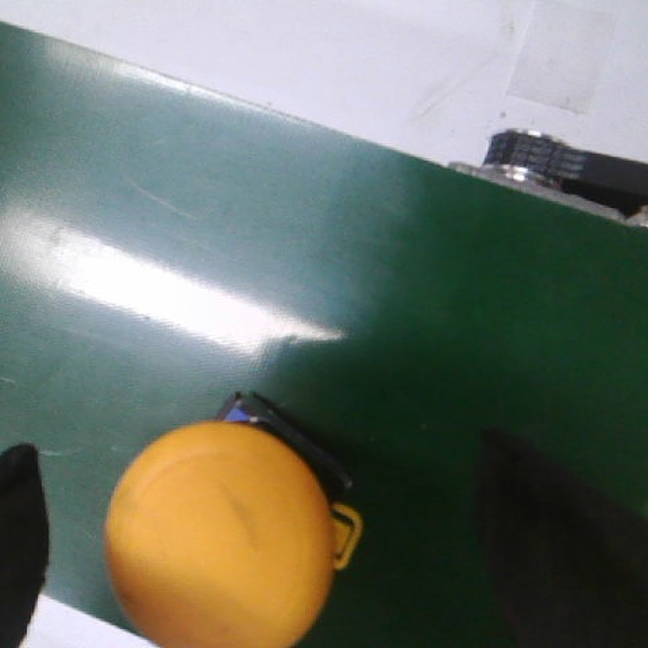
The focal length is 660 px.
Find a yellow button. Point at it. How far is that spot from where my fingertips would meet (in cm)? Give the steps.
Where the fingertips would meet: pixel (270, 491), depth ≈ 11.7 cm
Yellow button: pixel (220, 532), depth ≈ 11.4 cm
Forward = object depth - fingertip depth = 11.4 - 11.7 = -0.3 cm
Right of the fingertips ≈ -0.8 cm
Down from the fingertips ≈ 0.6 cm
Straight-line distance = √(forward² + right² + down²) = √((-0.3)² + (-0.8)² + 0.6²) = 1.0 cm
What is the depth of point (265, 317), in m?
0.18
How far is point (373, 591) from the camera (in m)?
0.17
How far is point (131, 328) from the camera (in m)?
0.19
